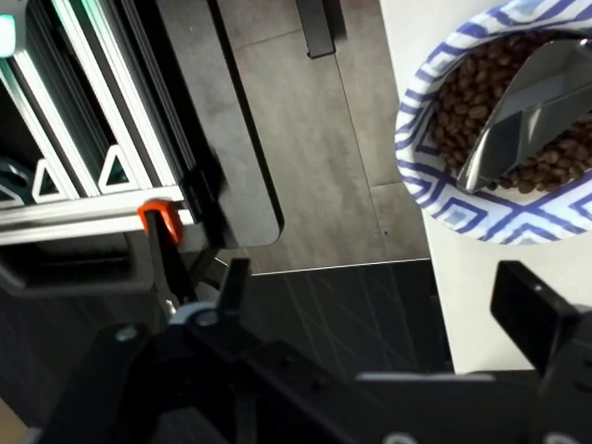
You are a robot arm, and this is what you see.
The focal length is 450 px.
Give the depth of point column 519, row 175 relative to the camera. ~30.6 cm.
camera to the bowl at column 510, row 224 longer than camera to point column 277, row 67? Nope.
The coffee beans at column 463, row 102 or point column 203, row 101, which one's closer? The coffee beans at column 463, row 102.
What's the distance from my viewpoint to point column 12, row 82? ~35.7 cm.
Can you tell how far point column 311, row 313 is from the camera? ~162.7 cm.
Is point column 43, row 336 in front of point column 465, row 419, as seen from the camera? Nope.
What's the 3D distance the coffee beans at column 463, row 102 to point column 277, row 67? ~100.6 cm.
Length of the straight line joining point column 519, row 175 and the bowl at column 510, row 224? ~3.4 cm.
